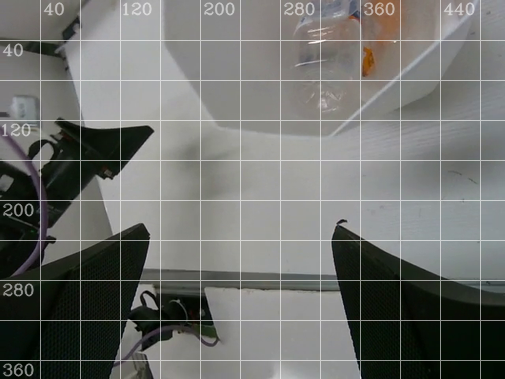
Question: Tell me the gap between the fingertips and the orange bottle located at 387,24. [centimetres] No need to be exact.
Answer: 37 cm

